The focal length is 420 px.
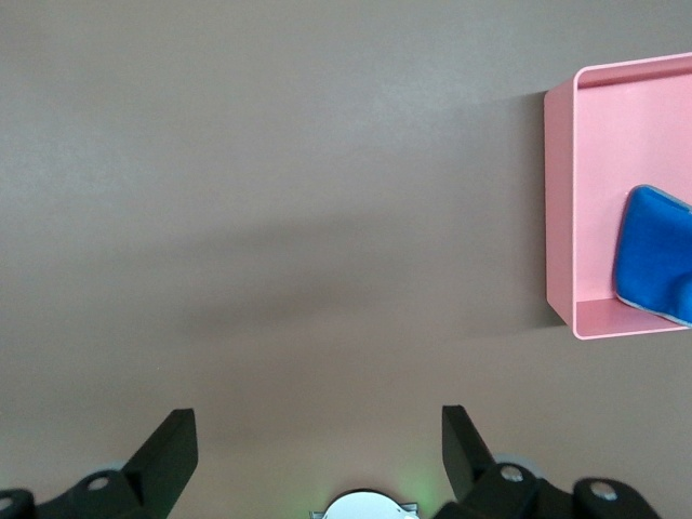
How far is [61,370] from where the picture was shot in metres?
0.677

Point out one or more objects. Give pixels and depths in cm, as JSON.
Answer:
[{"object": "pink bin", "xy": [562, 207], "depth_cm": 52.0}, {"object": "cloth", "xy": [653, 255], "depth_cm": 55.8}]

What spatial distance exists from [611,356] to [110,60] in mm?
838

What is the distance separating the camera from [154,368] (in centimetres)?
67.0

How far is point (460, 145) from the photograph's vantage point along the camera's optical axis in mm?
567

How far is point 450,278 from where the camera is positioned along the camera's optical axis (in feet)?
2.017

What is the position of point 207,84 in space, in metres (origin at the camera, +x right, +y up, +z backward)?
(-0.190, 0.237, -0.559)

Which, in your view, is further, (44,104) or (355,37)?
(44,104)

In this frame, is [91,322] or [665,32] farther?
[91,322]

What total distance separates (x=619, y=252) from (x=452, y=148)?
0.281 metres

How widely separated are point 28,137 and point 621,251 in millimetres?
851

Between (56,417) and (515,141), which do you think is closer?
(515,141)

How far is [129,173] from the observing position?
592mm

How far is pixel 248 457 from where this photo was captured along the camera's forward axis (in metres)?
0.707

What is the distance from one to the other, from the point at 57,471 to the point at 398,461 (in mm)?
596

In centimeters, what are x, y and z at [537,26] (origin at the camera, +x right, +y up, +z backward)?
(24.2, 29.9, -52.8)

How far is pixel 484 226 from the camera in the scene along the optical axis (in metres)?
0.594

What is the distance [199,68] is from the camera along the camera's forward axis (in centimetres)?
55.4
